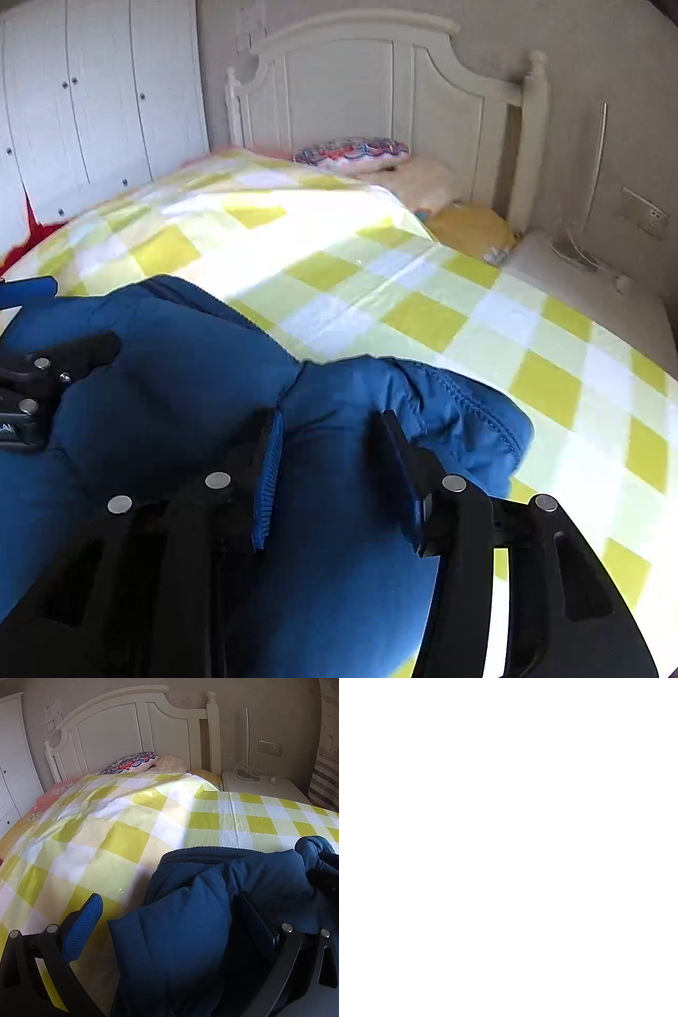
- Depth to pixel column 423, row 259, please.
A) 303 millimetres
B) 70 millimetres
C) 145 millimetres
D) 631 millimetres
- A
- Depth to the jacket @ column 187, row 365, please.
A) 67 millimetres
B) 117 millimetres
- B
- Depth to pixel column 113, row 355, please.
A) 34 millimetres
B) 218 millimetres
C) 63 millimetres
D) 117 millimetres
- D
